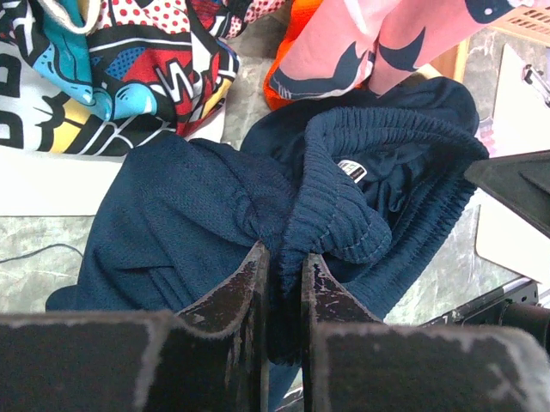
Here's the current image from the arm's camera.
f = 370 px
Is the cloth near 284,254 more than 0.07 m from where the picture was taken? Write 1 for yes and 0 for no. 1
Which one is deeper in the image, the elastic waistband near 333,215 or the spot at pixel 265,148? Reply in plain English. Between the spot at pixel 265,148 and the elastic waistband near 333,215, the one lying at greater depth is the spot at pixel 265,148.
